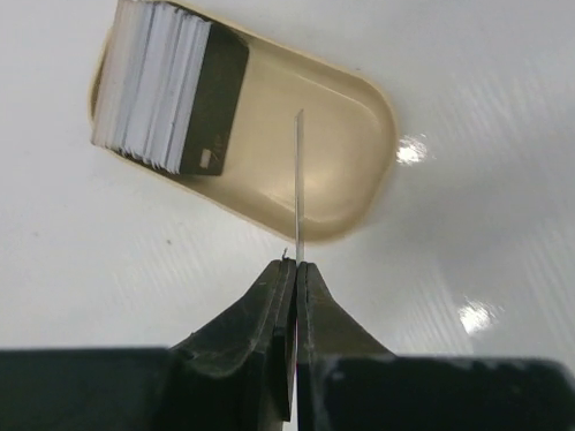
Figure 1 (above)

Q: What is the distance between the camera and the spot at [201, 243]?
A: The distance between the camera and the spot at [201, 243] comes out to 32.0 cm.
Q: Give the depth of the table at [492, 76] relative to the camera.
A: As far as I can tell, the table at [492, 76] is 26.5 cm from the camera.
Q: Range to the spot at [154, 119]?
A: The distance from the camera to the spot at [154, 119] is 25.5 cm.
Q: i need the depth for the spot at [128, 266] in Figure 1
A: The spot at [128, 266] in Figure 1 sits 33.5 cm from the camera.
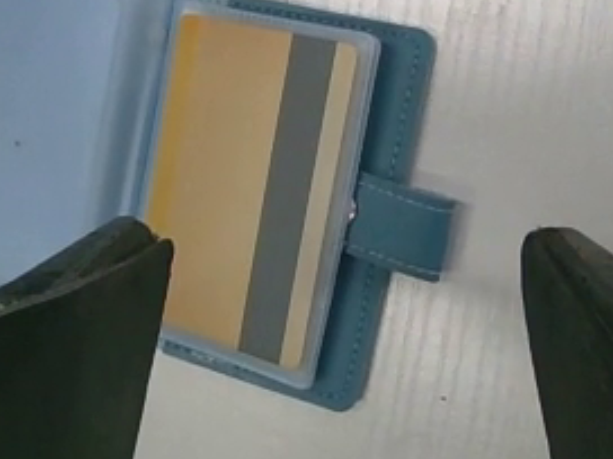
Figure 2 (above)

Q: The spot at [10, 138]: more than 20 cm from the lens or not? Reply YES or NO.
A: YES
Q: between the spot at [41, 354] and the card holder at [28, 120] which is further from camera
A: Seen from the camera, of the spot at [41, 354] and the card holder at [28, 120] the further one is the card holder at [28, 120].
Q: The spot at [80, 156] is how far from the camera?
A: The spot at [80, 156] sits 25.7 cm from the camera.
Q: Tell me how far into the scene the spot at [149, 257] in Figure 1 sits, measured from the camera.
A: The estimated depth of the spot at [149, 257] in Figure 1 from the camera is 33.0 cm.
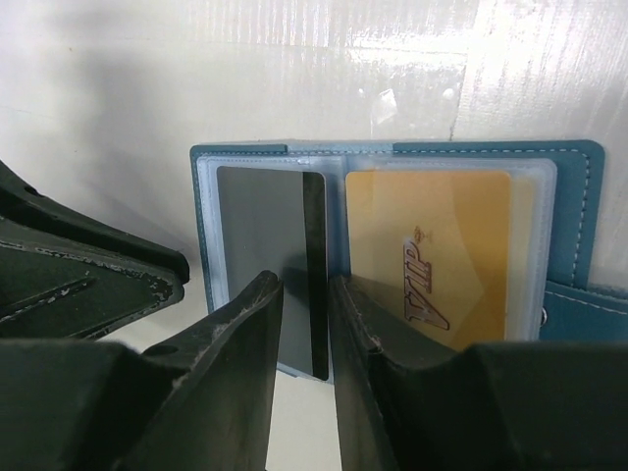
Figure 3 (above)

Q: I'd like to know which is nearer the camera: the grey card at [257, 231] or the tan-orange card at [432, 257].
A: Looking at the grey card at [257, 231] and the tan-orange card at [432, 257], the camera sits closer to the tan-orange card.
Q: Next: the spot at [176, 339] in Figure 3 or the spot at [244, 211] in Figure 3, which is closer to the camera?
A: Of the two, the spot at [176, 339] in Figure 3 and the spot at [244, 211] in Figure 3, the one nearest the camera is the spot at [176, 339] in Figure 3.
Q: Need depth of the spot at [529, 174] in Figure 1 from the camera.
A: Looking through the camera, the spot at [529, 174] in Figure 1 is about 26.4 cm away.
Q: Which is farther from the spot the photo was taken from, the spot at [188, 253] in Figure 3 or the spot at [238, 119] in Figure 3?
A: Comparing the spot at [238, 119] in Figure 3 and the spot at [188, 253] in Figure 3, the more distant object is the spot at [188, 253] in Figure 3.
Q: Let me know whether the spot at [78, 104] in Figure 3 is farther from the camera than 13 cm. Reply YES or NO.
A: YES
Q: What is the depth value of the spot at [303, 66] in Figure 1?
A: The distance between the camera and the spot at [303, 66] in Figure 1 comes out to 28.7 cm.
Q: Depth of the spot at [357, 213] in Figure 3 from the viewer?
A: The range from the camera to the spot at [357, 213] in Figure 3 is 12.2 cm.
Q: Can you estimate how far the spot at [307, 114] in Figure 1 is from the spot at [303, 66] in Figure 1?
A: The 3D distance between the spot at [303, 66] in Figure 1 and the spot at [307, 114] in Figure 1 comes to 3.0 cm.
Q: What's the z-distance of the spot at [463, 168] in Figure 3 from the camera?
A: Measured from the camera, the spot at [463, 168] in Figure 3 is 10.2 cm away.
